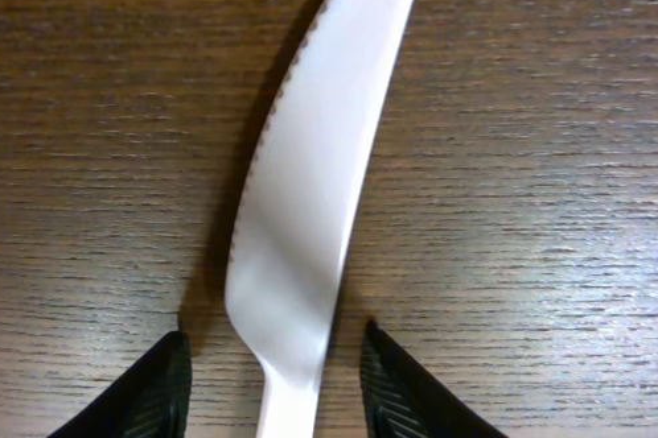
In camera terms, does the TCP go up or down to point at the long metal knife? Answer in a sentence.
The gripper should go up.
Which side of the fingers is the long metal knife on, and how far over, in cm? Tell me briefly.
For the long metal knife: 0.4 cm right.
